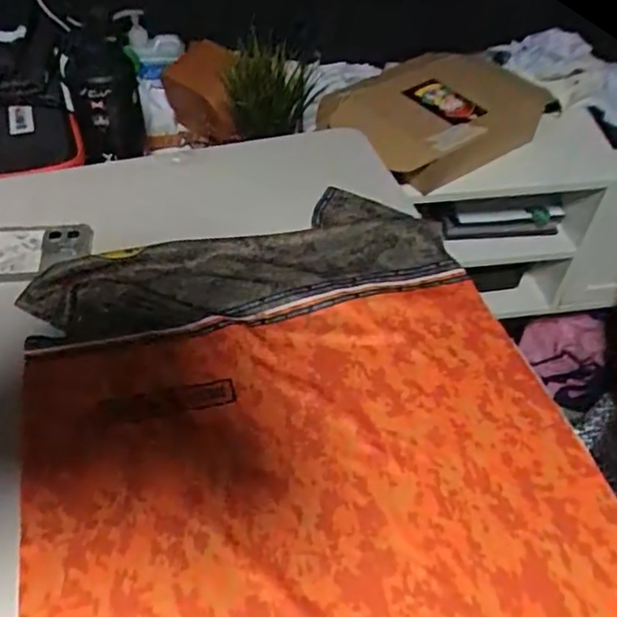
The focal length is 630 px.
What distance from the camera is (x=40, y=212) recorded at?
0.86 meters

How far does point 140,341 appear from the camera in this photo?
25.71 inches

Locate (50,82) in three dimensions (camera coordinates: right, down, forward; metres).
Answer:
(-0.383, -0.336, 0.930)

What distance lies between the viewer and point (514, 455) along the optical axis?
576 millimetres

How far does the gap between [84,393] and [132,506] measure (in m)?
0.14

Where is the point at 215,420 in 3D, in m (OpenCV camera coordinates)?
(-0.090, 0.108, 0.603)

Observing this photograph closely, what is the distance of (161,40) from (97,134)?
0.23 meters

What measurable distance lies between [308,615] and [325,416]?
0.18 m

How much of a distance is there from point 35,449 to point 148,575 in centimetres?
16.1

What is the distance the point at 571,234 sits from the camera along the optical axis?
1150 millimetres

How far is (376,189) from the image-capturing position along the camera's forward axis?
95.1 centimetres

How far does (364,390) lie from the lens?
0.62 m

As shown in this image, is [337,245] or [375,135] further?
[375,135]

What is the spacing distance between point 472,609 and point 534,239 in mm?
836

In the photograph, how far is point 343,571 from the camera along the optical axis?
0.51 m

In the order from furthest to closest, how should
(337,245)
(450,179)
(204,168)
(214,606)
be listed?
1. (450,179)
2. (204,168)
3. (337,245)
4. (214,606)

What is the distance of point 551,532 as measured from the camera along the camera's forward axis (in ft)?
1.73

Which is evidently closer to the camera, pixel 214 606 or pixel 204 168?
pixel 214 606

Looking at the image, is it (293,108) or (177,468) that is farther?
(293,108)

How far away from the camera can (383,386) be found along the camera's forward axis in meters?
0.63

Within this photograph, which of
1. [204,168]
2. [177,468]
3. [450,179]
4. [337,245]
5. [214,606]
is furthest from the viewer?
[450,179]

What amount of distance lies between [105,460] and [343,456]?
8.42 inches

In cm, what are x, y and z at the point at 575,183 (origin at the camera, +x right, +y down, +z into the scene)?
(44.4, -20.7, 104.1)
